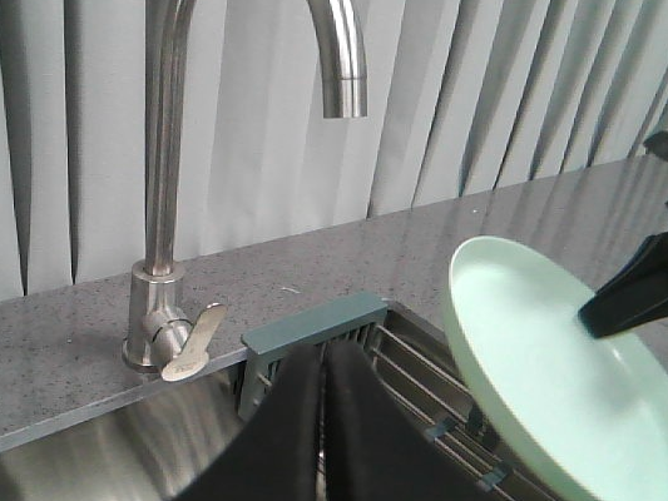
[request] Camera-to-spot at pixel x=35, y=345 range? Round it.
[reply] I'd estimate 0.53 m.
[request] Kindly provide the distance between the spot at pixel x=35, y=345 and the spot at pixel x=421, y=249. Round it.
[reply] approx 0.51 m
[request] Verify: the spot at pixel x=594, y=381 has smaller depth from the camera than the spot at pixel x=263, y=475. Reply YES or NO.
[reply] NO
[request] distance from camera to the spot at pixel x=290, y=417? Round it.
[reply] It's about 0.09 m away.
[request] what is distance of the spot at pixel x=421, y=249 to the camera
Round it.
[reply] Looks like 0.87 m.
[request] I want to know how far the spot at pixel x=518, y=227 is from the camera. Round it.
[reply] Roughly 1.01 m.
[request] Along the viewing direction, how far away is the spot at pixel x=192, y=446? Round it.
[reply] Roughly 0.59 m from the viewpoint.
